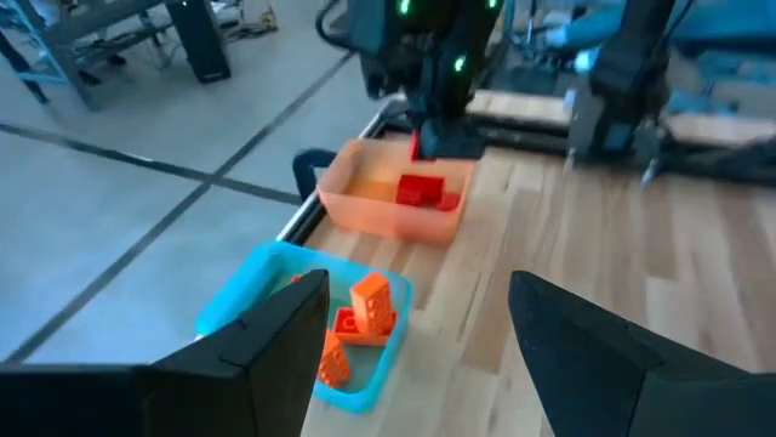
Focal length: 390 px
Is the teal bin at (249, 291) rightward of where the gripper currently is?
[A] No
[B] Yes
[A]
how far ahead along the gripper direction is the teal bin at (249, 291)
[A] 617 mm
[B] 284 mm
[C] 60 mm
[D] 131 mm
[B]
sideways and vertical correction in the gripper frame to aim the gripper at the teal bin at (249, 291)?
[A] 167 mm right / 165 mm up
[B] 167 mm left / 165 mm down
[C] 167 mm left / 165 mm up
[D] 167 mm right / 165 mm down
[B]
